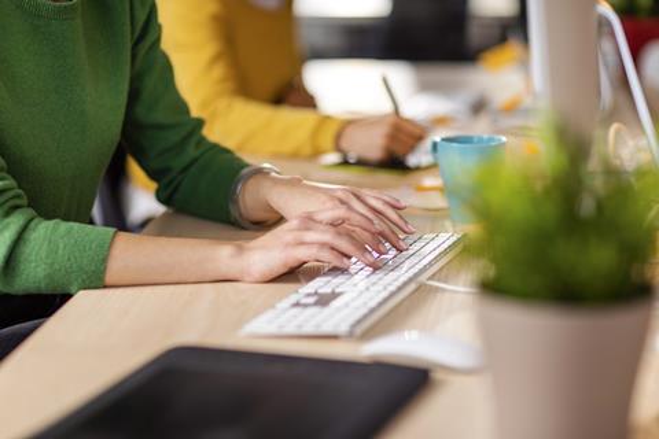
- the white computer mouse at (424, 351) major axis length: 0.1 m
- the white computer mouse at (424, 351) compared to the keyboard cable at (451, 287), nearer: the white computer mouse
- farther one between the white keyboard at (357, 291) and the silver bracelet at (239, 190): the silver bracelet
